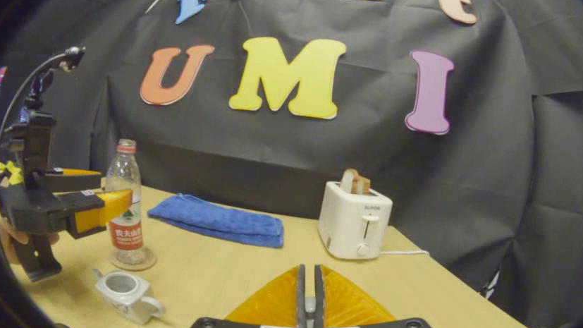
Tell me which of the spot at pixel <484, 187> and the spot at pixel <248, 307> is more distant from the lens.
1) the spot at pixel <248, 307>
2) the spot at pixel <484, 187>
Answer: 2)
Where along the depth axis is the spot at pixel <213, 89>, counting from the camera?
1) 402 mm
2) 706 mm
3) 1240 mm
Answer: 2)
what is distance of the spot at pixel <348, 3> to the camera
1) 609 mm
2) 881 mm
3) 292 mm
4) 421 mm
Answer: 1)
